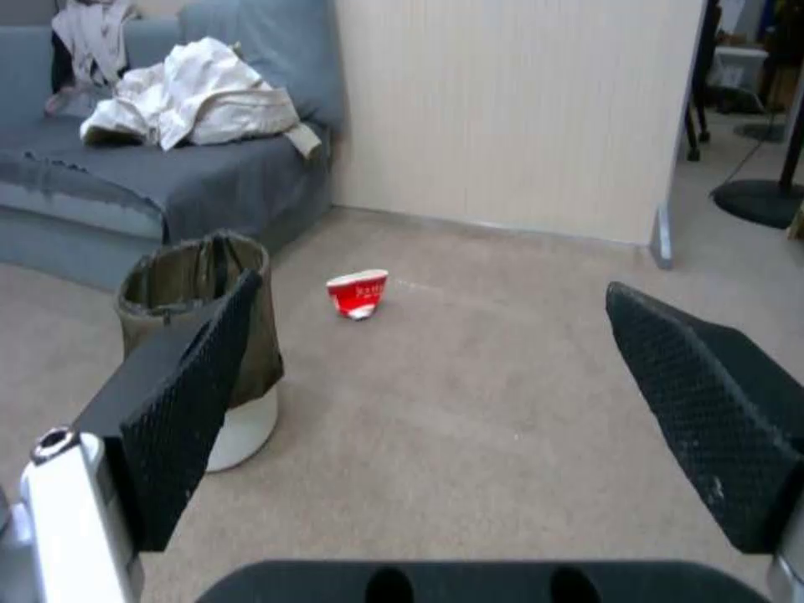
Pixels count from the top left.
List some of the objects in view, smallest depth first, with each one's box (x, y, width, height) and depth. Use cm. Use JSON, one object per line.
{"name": "trash can", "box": [115, 231, 169, 240], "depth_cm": 77.1}
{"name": "red paper cup", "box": [327, 270, 62, 50], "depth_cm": 105.0}
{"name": "blue sofa", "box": [0, 0, 343, 290], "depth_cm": 113.2}
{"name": "dark gray blanket", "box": [0, 117, 328, 124], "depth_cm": 114.2}
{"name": "white jacket", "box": [80, 38, 241, 119], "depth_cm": 120.0}
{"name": "blue pillow", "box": [178, 0, 166, 131], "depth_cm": 137.4}
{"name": "black round stand base", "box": [711, 180, 93, 49], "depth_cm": 151.2}
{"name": "beige cloth", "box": [52, 0, 85, 84], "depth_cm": 165.0}
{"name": "black round stand base", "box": [734, 123, 52, 20], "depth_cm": 243.5}

